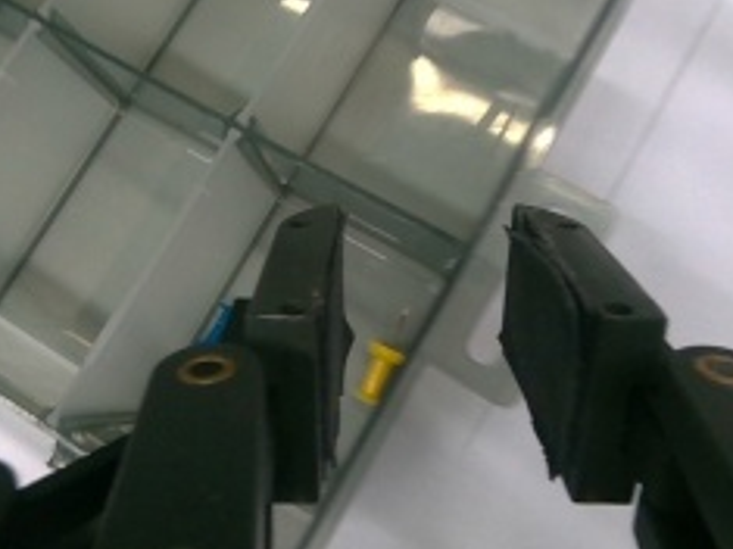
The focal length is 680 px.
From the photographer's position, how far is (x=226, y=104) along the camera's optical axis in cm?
17.0

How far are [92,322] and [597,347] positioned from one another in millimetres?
130

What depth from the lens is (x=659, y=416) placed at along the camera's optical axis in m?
0.066

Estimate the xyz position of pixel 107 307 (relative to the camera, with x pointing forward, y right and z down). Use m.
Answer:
(0.164, -0.062, 0.008)

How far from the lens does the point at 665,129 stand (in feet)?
0.528

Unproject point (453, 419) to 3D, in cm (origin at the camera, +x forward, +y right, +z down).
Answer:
(15.4, 2.0, 3.3)

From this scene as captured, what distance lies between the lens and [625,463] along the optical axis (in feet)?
0.241

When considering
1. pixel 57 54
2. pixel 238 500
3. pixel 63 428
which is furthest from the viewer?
pixel 57 54

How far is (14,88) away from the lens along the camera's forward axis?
135 mm

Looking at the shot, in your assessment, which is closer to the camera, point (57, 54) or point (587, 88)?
point (57, 54)

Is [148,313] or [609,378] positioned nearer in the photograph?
[609,378]

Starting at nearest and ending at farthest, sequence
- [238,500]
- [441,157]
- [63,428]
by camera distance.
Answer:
[238,500], [63,428], [441,157]

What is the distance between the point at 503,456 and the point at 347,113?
89 millimetres

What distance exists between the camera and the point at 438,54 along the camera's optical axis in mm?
167

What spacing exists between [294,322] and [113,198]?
0.371 feet

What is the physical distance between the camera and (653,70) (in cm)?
16.3

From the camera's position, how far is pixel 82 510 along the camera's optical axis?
65mm

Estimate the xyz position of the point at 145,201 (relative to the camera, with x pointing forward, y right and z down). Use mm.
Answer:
(168, -55, -18)

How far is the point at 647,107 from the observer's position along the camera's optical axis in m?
0.162

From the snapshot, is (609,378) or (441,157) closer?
(609,378)

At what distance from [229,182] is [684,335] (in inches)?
4.16

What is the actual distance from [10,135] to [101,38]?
30 millimetres

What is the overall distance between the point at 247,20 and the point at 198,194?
0.072 metres
